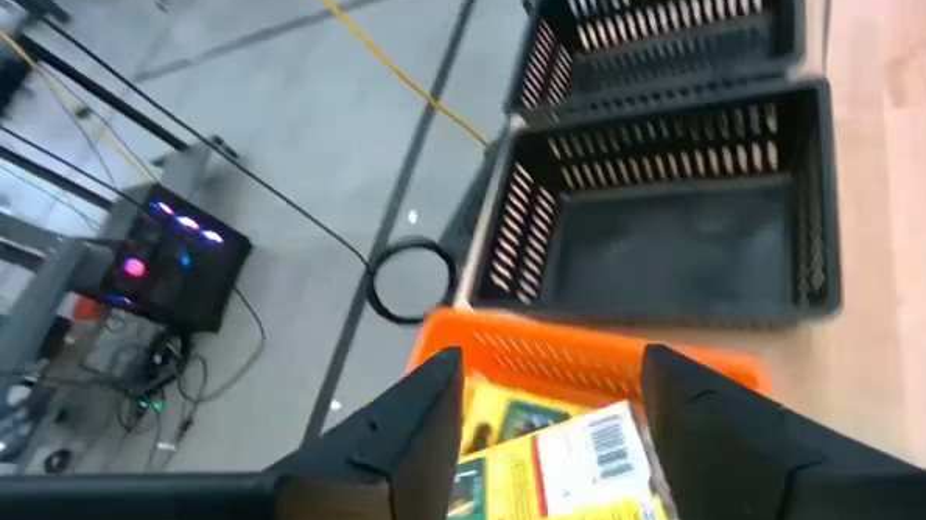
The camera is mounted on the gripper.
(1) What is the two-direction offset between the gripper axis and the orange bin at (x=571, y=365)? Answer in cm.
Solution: right by 2.1cm, down by 5.9cm
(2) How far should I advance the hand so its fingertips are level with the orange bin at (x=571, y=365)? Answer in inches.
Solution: approx. 4.0in
